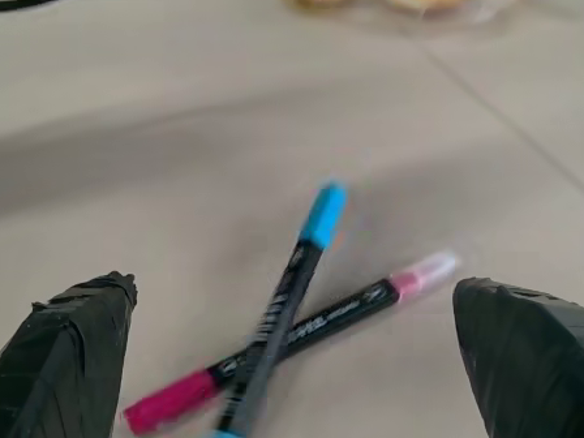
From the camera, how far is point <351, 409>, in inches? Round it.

approx. 7 in

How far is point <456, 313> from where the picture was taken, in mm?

approx. 103 mm

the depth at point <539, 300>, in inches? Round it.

approx. 3 in

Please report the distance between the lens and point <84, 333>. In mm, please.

approx. 71 mm

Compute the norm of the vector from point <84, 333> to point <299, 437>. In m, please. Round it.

approx. 0.12 m

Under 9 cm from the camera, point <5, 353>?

yes

